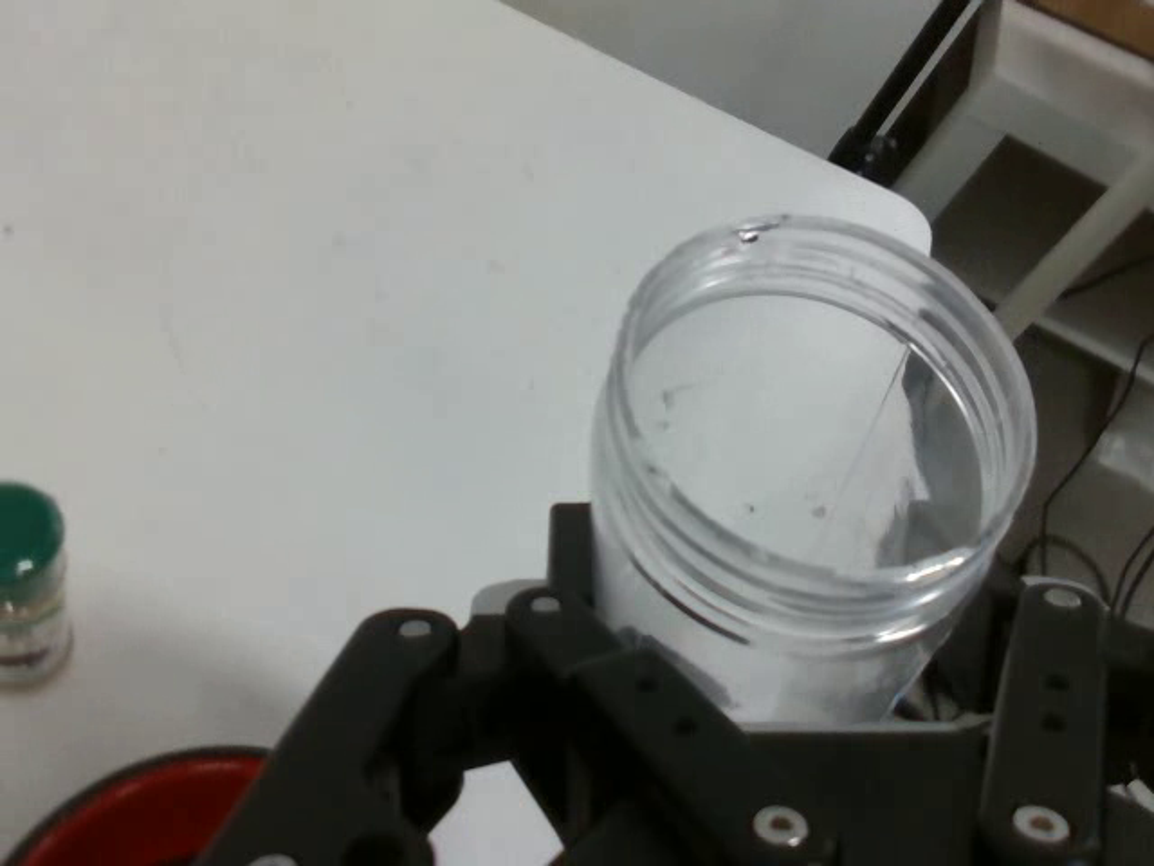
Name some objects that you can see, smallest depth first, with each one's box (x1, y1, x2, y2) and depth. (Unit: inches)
- red bowl: [5, 747, 267, 866], 14.9 in
- small green-capped bottle: [0, 482, 70, 686], 15.3 in

